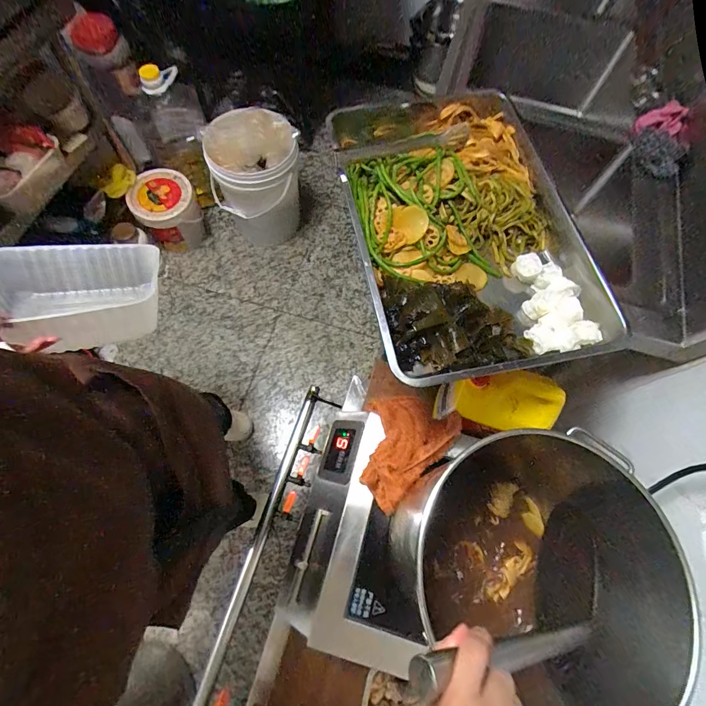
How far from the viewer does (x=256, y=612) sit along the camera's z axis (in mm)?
1117

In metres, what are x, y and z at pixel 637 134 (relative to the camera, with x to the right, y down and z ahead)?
(0.654, -0.503, 0.840)

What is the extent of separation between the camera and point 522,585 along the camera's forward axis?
0.607 m

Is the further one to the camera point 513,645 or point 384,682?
point 384,682

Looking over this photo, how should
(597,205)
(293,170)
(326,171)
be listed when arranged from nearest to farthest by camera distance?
1. (597,205)
2. (293,170)
3. (326,171)

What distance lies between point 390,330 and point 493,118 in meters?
0.562

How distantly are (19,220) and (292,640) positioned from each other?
1.297 m

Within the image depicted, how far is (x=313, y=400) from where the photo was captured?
1.070 meters

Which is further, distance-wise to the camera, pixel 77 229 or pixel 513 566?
pixel 77 229

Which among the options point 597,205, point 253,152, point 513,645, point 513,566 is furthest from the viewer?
point 253,152

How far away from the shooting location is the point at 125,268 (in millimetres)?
793

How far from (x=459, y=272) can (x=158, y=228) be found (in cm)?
128.7

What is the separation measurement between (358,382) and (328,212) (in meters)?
1.085

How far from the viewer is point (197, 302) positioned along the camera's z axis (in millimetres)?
1519

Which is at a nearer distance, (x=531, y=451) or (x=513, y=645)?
(x=513, y=645)

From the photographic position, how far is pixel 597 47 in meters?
1.113

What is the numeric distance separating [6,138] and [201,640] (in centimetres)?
156.0

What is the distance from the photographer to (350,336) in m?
1.481

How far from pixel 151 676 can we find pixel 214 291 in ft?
4.153

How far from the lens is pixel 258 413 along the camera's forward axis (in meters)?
1.342

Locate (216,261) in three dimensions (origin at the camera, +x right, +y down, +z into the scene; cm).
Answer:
(-59.3, -39.9, 158.7)

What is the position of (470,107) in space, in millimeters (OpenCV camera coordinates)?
(253, -530, 788)

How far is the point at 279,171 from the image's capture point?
1316 mm
